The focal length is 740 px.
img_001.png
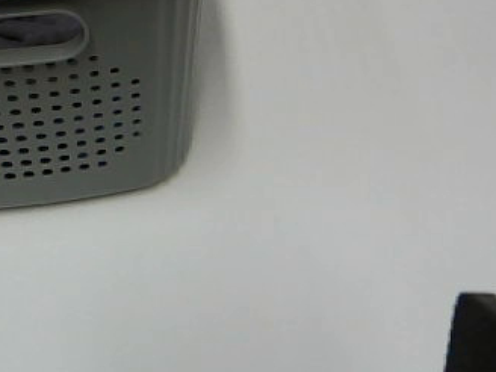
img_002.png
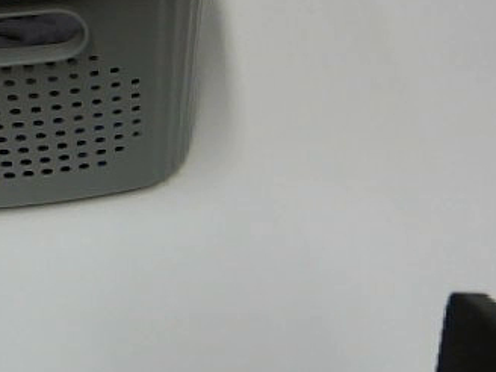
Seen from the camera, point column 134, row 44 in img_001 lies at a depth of 35cm.
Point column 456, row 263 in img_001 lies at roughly 44cm from the camera.
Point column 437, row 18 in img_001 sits 59cm from the camera.
